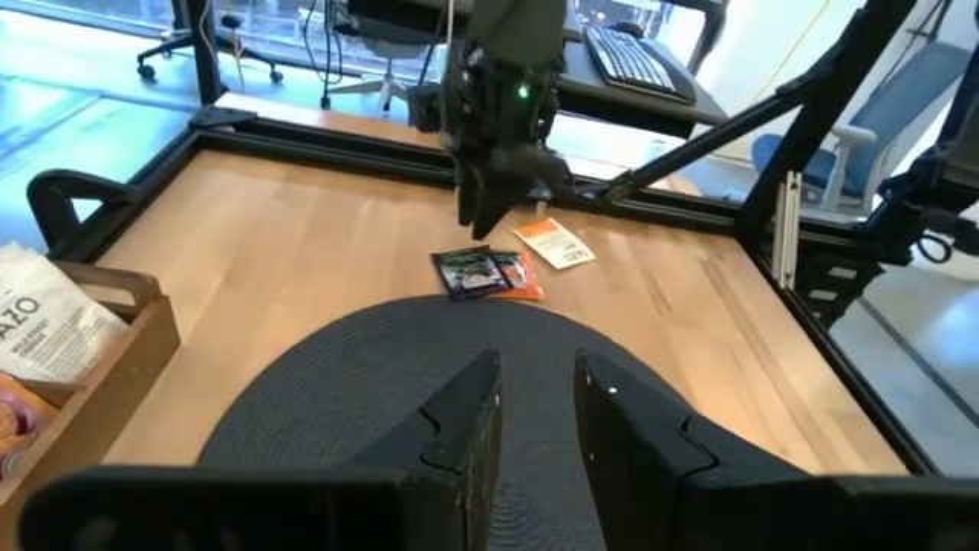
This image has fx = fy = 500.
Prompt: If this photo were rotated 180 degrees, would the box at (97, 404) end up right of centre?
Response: Yes

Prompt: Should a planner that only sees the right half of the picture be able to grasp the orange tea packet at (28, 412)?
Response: No

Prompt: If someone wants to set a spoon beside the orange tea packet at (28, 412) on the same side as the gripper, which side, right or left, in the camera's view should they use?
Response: Right

